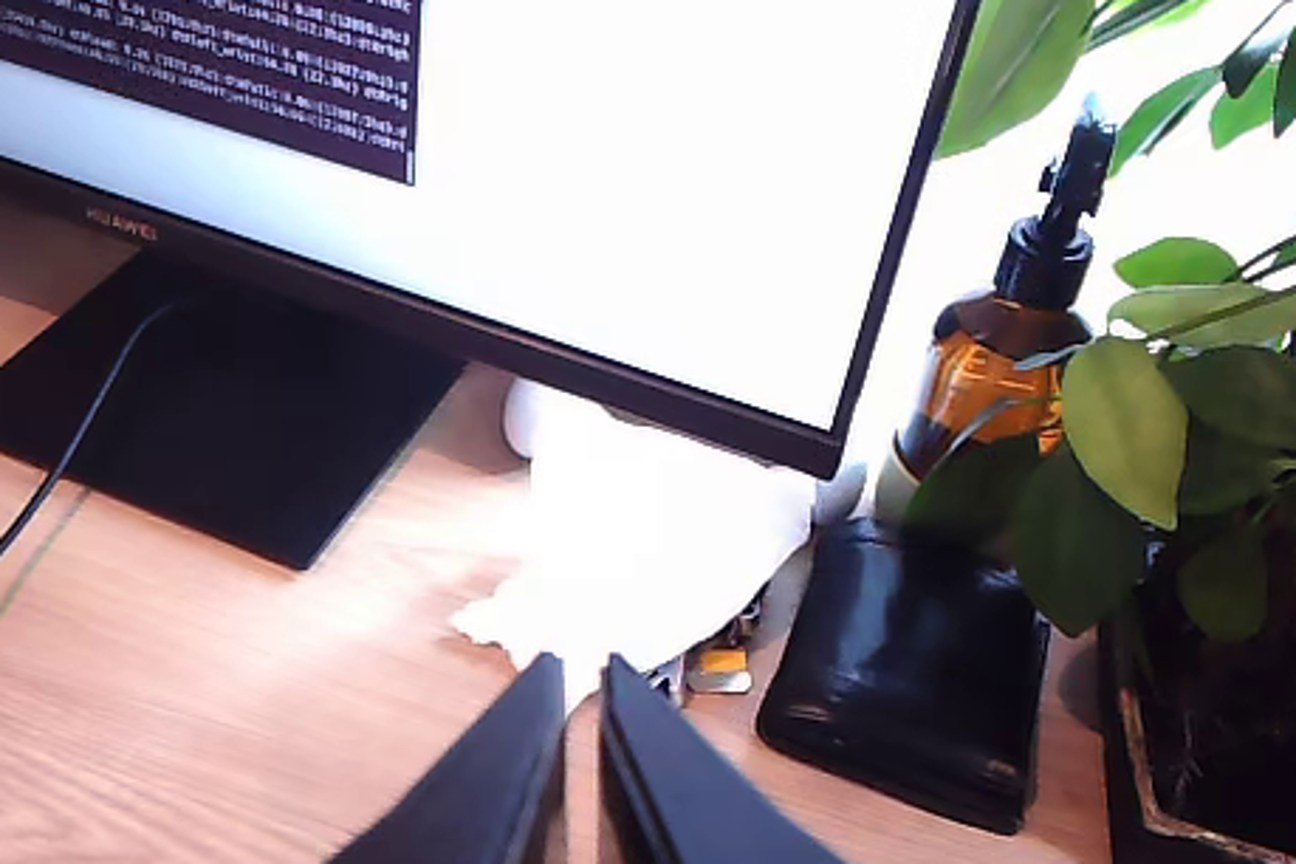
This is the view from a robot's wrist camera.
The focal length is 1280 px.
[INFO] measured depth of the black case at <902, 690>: 18.1 in
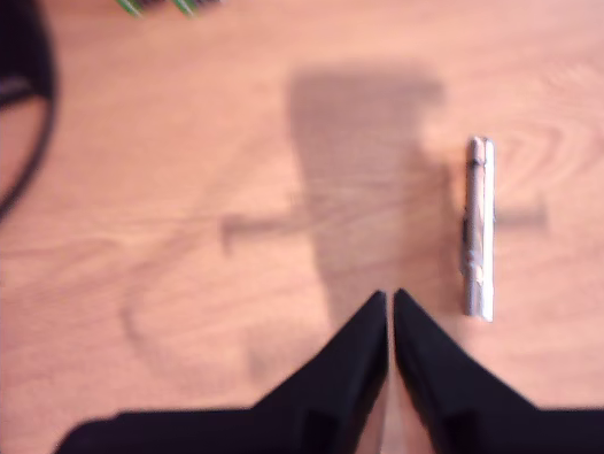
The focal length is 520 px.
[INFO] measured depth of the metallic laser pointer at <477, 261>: 12.8 in
